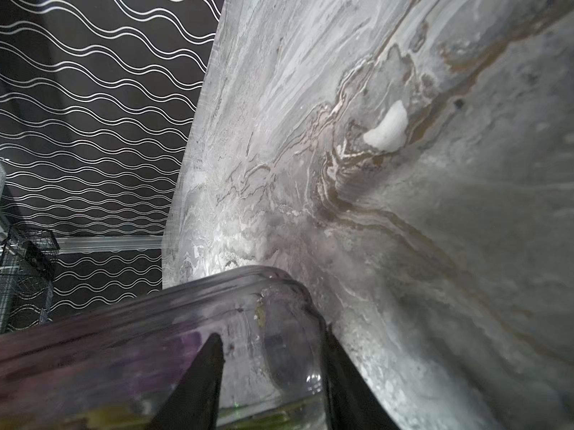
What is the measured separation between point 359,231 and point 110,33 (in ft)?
1.451

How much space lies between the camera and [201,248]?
0.365 meters

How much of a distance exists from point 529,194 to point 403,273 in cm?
4.5

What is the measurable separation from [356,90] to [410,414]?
0.134 meters

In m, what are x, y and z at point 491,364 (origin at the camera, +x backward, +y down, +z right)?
(-0.079, 0.043, 0.062)

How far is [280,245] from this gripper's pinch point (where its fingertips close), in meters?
0.087

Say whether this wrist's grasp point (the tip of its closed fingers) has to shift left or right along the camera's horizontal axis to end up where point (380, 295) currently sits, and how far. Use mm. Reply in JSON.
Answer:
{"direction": "right", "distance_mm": 49}

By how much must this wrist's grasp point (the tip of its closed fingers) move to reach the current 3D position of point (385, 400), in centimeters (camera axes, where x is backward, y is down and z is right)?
(-1.3, 2.6, 4.9)

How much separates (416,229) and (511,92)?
4.8cm

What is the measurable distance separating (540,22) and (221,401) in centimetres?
17.2

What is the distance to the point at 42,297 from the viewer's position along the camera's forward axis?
2.098ft

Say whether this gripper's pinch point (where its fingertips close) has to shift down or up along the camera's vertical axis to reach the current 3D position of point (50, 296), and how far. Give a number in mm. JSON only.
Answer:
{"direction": "down", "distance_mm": 169}

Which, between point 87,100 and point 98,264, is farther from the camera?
point 98,264

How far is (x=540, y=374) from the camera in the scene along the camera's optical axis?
7.0 cm

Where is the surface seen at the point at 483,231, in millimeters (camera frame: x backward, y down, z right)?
(-80, 5, 61)

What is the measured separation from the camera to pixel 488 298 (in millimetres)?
79

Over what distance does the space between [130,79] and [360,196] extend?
45.8 centimetres

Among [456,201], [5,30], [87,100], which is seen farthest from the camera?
[87,100]

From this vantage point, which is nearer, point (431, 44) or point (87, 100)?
point (431, 44)

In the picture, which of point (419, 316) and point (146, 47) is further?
point (146, 47)

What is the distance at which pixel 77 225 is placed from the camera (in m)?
0.687

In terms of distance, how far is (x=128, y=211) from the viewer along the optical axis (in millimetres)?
696

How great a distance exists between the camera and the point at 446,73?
89mm

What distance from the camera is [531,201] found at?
0.072 metres

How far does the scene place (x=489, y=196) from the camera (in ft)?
0.259

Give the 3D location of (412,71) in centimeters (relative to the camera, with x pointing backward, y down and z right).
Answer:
(-9.9, -5.4, 5.0)

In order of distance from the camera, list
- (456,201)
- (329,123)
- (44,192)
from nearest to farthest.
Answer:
(456,201) < (329,123) < (44,192)
